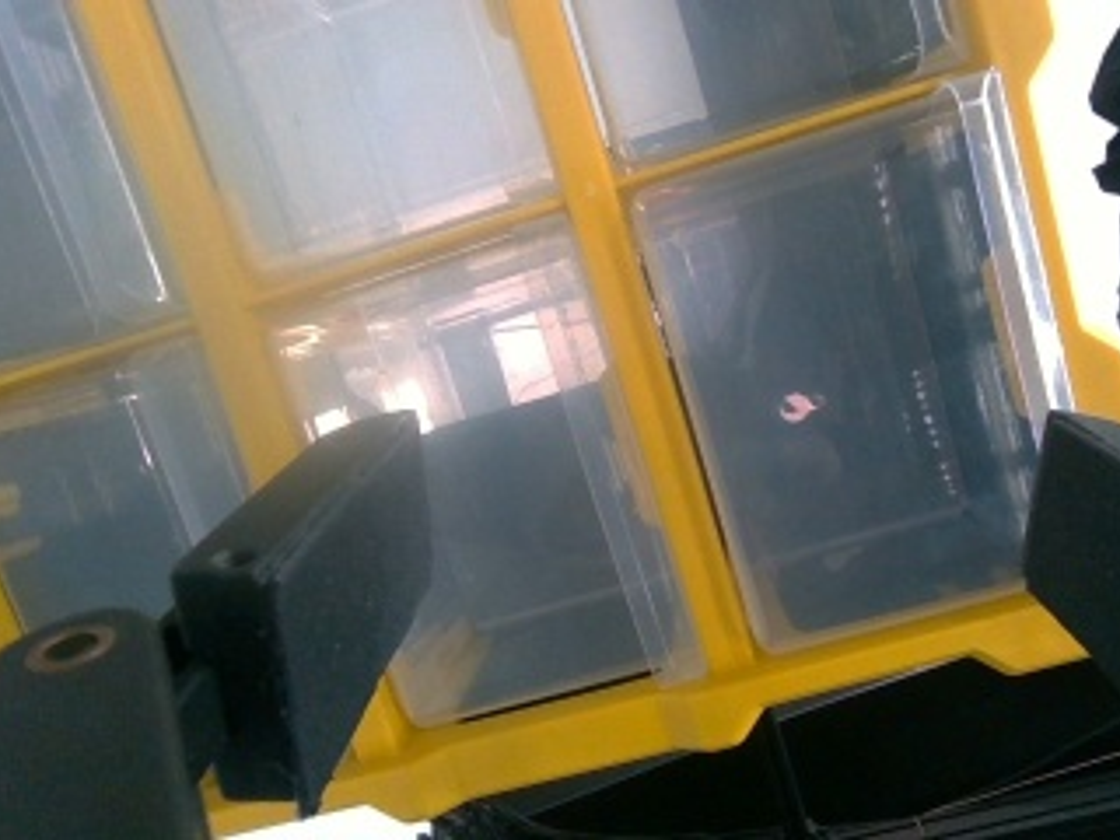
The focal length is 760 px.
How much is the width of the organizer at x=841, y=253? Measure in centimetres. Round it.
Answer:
8 cm
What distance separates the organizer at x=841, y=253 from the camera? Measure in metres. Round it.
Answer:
0.17 m
